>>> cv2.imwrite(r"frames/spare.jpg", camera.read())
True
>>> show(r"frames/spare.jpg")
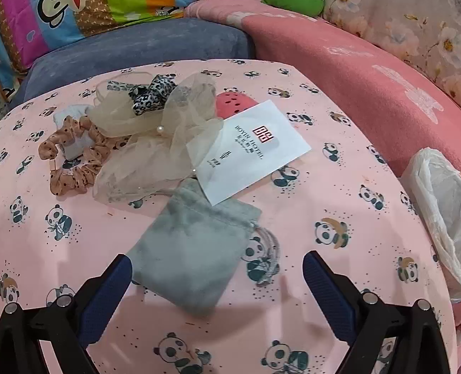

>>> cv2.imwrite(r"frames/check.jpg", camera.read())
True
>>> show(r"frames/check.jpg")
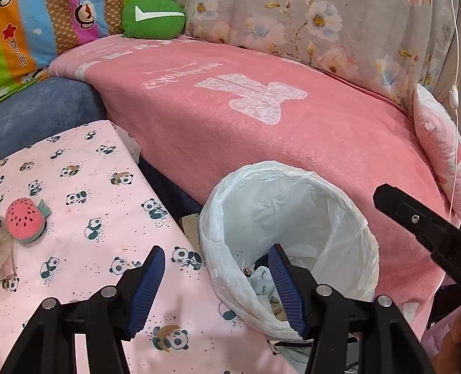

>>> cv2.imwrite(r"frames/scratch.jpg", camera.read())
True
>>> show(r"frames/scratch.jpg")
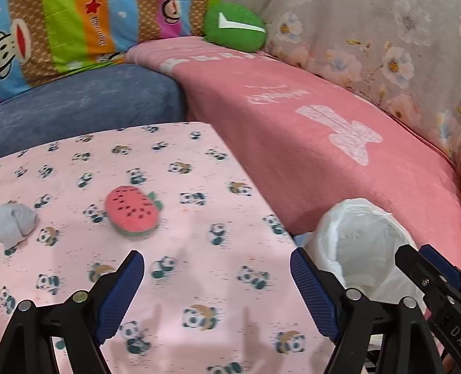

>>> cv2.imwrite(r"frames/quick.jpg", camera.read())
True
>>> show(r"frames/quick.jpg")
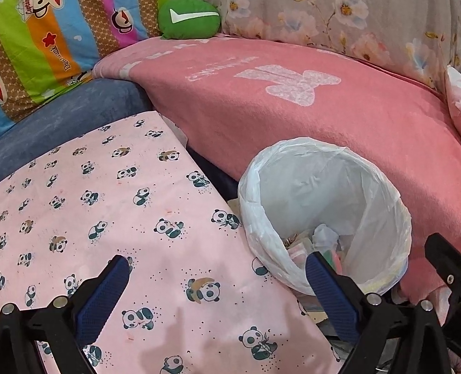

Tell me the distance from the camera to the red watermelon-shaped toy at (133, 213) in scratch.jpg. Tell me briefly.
Approximately 23.3cm.
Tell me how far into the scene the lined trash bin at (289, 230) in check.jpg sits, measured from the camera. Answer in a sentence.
The camera is 42.3cm from the lined trash bin at (289, 230) in check.jpg.
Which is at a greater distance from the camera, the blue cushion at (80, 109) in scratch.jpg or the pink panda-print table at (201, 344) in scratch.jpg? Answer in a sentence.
I think the blue cushion.
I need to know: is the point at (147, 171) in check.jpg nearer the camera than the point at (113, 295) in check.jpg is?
no
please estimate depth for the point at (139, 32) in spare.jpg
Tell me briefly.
58.8cm.
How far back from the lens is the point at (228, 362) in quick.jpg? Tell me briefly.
Estimated at 15.4cm.
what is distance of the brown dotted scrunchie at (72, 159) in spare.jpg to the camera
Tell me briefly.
19.7cm.
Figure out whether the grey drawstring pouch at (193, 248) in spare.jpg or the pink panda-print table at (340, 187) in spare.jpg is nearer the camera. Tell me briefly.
The grey drawstring pouch, it seems.
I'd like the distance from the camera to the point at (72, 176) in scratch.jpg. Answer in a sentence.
I'd estimate 28.7cm.
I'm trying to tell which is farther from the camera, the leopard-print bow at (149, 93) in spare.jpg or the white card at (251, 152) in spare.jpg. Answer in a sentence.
I'd go with the white card.
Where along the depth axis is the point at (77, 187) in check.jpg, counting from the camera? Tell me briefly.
Looks like 27.2cm.
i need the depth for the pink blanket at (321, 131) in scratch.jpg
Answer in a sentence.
I'd say 44.9cm.
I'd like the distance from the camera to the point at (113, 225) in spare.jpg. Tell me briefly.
Close to 16.0cm.
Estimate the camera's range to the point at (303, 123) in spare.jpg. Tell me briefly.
Depth: 26.9cm.
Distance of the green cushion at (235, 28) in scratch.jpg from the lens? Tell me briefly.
Maybe 95.4cm.
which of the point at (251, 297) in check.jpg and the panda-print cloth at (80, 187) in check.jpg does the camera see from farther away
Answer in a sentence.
The panda-print cloth at (80, 187) in check.jpg, it's more distant.
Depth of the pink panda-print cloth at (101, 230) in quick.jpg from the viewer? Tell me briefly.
25.4cm, roughly.
